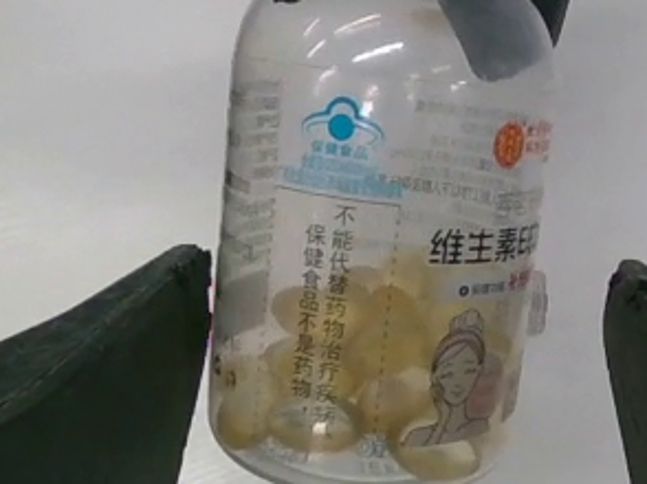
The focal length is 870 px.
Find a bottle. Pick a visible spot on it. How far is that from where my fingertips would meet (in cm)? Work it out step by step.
Where the fingertips would meet: pixel (403, 275), depth ~ 14.9 cm
Bottle: pixel (388, 93), depth ~ 11.4 cm
Forward = object depth - fingertip depth = 11.4 - 14.9 = -3.5 cm
Right of the fingertips ~ -0.1 cm
Down from the fingertips ~ -2.8 cm
Straight-line distance = sqrt(forward**2 + right**2 + down**2) = sqrt((-3.5)**2 + (-0.1)**2 + (-2.8)**2) = 4.5 cm
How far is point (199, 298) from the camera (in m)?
0.143
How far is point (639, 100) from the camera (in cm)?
45.8
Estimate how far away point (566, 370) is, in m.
0.410
